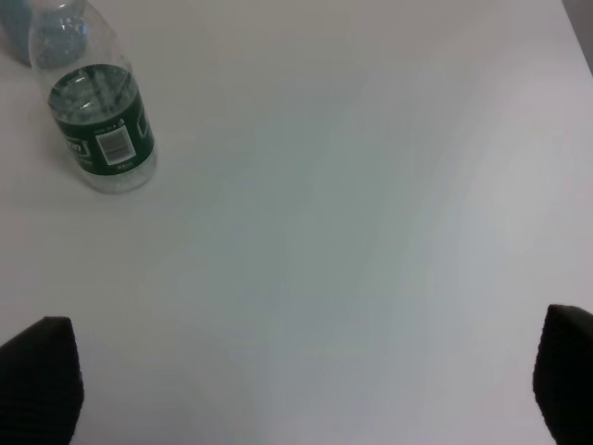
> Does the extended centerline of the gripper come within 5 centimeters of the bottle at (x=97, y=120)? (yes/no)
no
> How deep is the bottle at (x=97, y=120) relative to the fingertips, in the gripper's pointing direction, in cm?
24.3 centimeters
